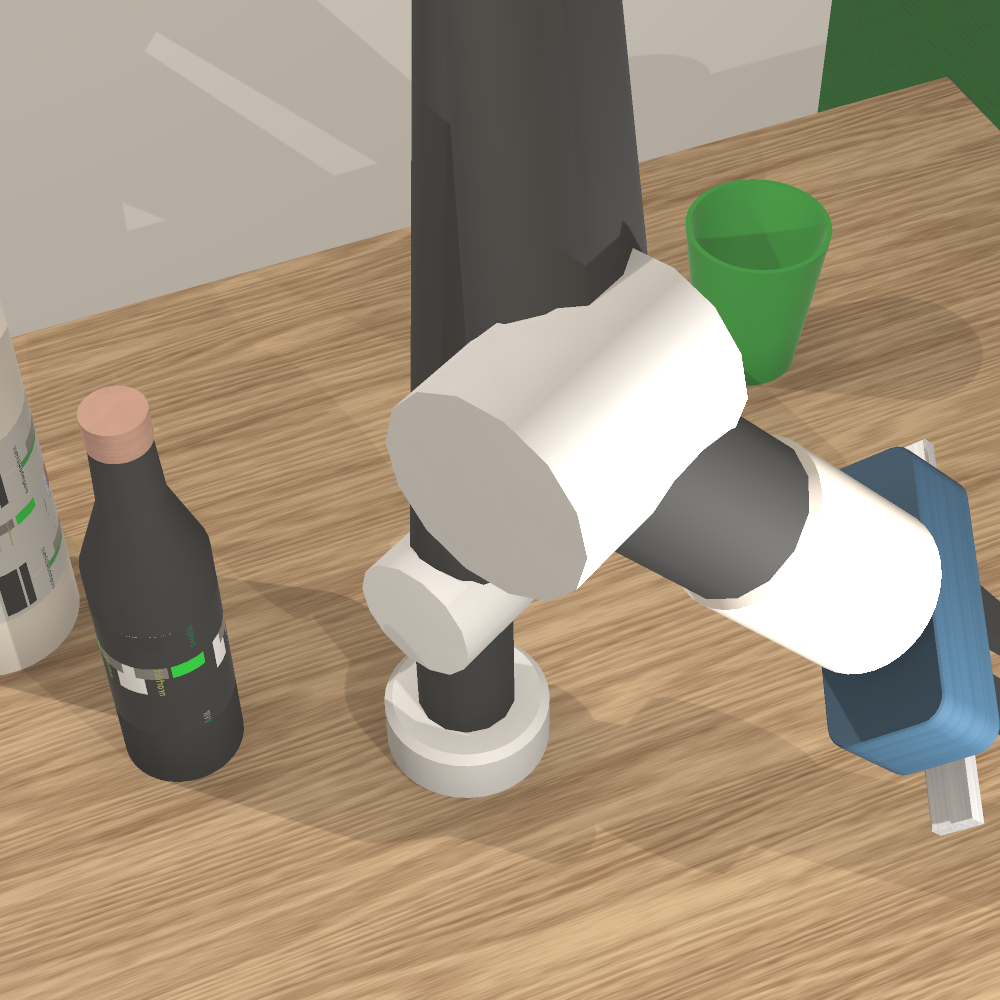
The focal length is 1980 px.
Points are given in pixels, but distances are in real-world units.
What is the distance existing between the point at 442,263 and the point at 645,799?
0.350 meters

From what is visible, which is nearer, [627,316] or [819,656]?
[627,316]

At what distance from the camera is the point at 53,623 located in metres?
1.028

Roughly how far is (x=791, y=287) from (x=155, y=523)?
1.352ft

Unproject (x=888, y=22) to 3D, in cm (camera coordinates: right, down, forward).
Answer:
(54.3, -66.7, 276.2)

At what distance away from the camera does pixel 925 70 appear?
8.809 feet

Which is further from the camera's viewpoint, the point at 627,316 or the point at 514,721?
the point at 514,721

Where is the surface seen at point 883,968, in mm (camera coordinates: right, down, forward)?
(176, 215, 908)

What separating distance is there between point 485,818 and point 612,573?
6.69 inches

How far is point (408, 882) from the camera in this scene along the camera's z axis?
37.09 inches

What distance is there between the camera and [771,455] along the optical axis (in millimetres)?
516

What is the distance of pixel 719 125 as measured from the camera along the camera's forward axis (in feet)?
5.113

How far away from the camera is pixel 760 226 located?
1158 millimetres

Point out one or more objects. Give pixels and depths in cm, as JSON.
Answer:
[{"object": "cup", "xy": [758, 241], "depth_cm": 116.4}]

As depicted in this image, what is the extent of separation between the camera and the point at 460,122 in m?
0.504

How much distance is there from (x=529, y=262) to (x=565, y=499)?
0.211 feet

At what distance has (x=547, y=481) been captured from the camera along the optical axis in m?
0.454

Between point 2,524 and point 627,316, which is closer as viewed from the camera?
point 627,316
